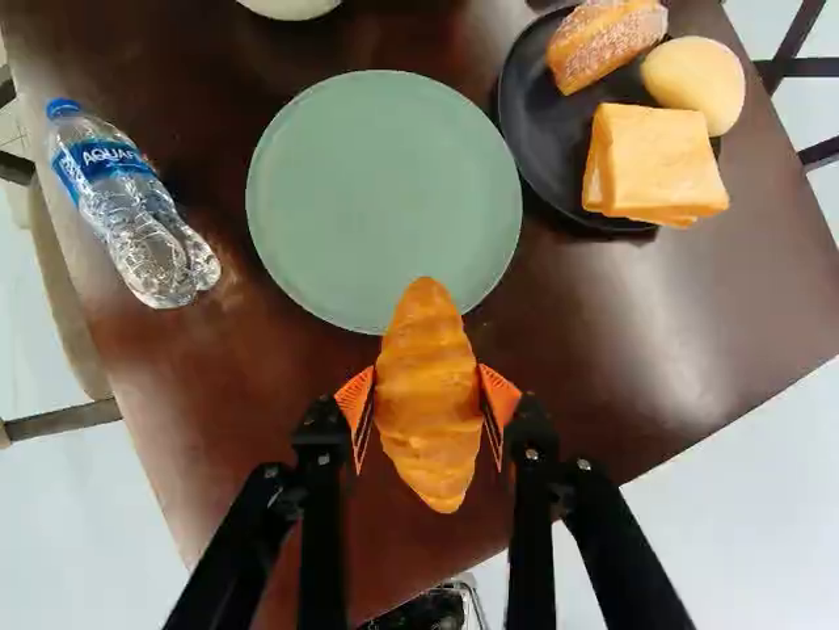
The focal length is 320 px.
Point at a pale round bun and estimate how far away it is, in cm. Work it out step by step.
Location: (694, 80)
Endpoints: (653, 49), (742, 107)
Size in the image = √((742 − 653)² + (107 − 49)²) = 106 px
Physical size ≈ 10.5 cm
Depth = focal length × physical size / size in the image = 320 × 10.5 / 106 = 31.7 cm
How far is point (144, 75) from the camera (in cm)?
29.5
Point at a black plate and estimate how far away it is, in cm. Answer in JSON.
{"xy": [540, 143], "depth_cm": 32.7}
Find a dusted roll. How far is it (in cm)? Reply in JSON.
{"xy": [607, 43], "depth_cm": 28.4}
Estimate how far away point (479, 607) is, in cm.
97.5
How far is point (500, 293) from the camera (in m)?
0.316
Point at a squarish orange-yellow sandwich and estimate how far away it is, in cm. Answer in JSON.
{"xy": [654, 166], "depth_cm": 28.9}
